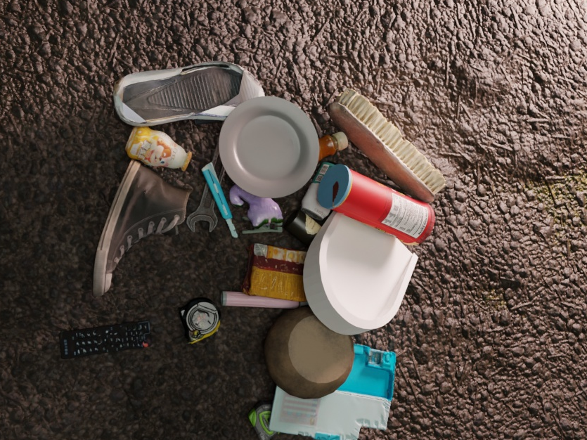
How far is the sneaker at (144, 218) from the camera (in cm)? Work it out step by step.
Opposite edges: (152, 169), (97, 296)
Actual size parallel to the image plane ~ 23.1 cm
Apparent size = sqrt((152 - 97)**2 + (296 - 169)**2) = 138 px
Focal length ~ 650 px
Distance from the camera = focal length * actual size / apparent size = 650 * 23.1 / 138 = 108.8 cm
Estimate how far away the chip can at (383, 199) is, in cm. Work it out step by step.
Opposite edges: (319, 180), (432, 232)
Actual size parallel to the image plane ~ 22.2 cm
Apparent size = sqrt((432 - 319)**2 + (232 - 180)**2) = 124 px
Distance from the camera = focal length * actual size / apparent size = 650 * 22.2 / 124 = 116.4 cm
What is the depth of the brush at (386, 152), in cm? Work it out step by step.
Opposite edges: (335, 99), (435, 194)
Actual size parallel to the image plane ~ 25.7 cm
Apparent size = sqrt((435 - 335)**2 + (194 - 99)**2) = 138 px
Distance from the camera = focal length * actual size / apparent size = 650 * 25.7 / 138 = 121.1 cm
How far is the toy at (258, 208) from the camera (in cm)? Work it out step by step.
Opposite edges: (230, 201), (282, 221)
Actual size parallel to the image plane ~ 10.1 cm
Apparent size = sqrt((282 - 230)**2 + (221 - 201)**2) = 56 px
Distance from the camera = focal length * actual size / apparent size = 650 * 10.1 / 56 = 117.2 cm
